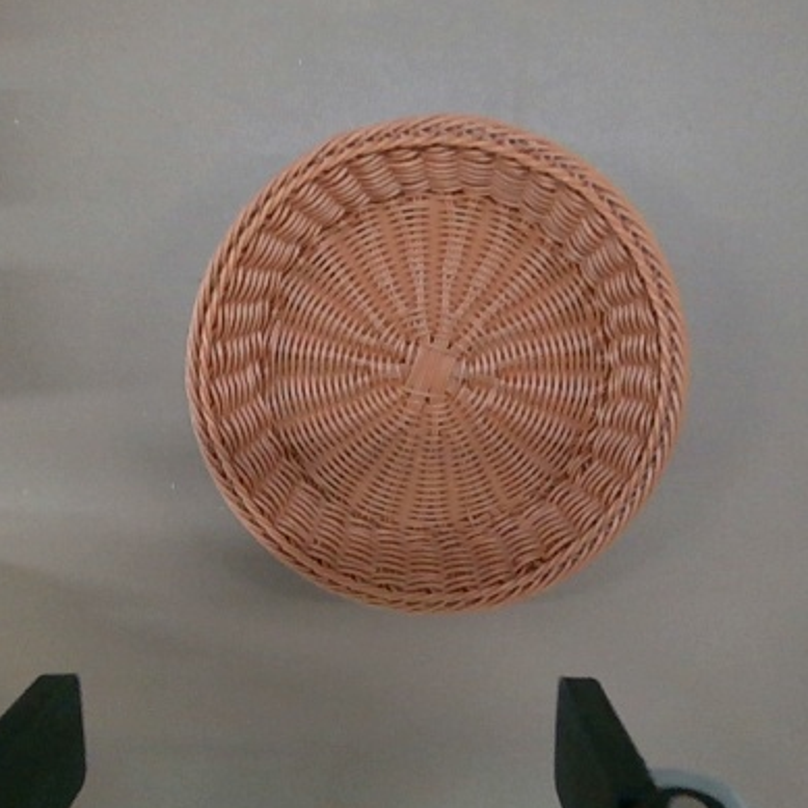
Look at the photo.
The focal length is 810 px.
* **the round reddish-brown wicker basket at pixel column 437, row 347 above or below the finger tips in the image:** above
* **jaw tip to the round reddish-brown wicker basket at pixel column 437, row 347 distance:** 366 millimetres
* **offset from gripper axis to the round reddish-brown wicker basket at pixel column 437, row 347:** 47 millimetres right / 46 millimetres up
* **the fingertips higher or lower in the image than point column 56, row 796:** higher
